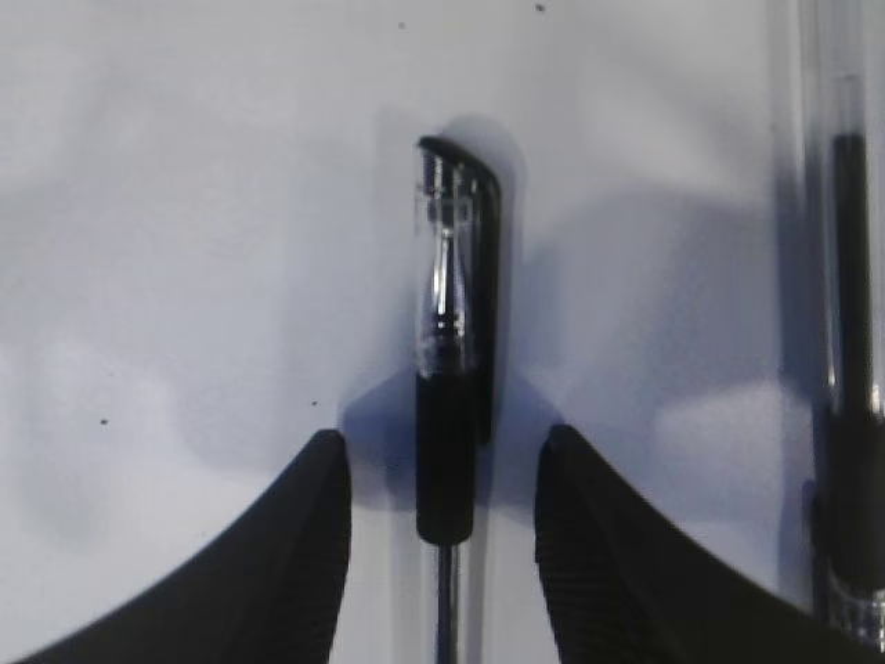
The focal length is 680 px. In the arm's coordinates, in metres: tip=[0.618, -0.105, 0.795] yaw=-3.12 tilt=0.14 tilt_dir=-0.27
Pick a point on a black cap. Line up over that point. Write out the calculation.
Black cap: at (448, 346)
Going straight down, the gripper lands at: (438, 448)
Error right in the picture ≈ 0.002 m
Error up in the picture ≈ 0.023 m
Picture right, in the arm's axes = (cos(yaw), sin(yaw)) = (cos(-3.12), sin(-3.12)) = (-1.000, -0.022)
Picture up, in the arm's axes = (-sin(yaw), cos(yaw)) = (0.022, -1.000)
Move = error right * picture right + error up * picture up = 0.002 * (-1.000, -0.022) + 0.023 * (0.022, -1.000) = (-0.001, -0.023) m
Goal = tip + move = (0.618, -0.105) + (-0.001, -0.023) = (0.617, -0.128) m
Length of the move = sqrt((-0.001)^2 + (-0.023)^2) = 0.023 m
Lined up before moving (within 0.02 m)? 0.023 >= 0.02, so no
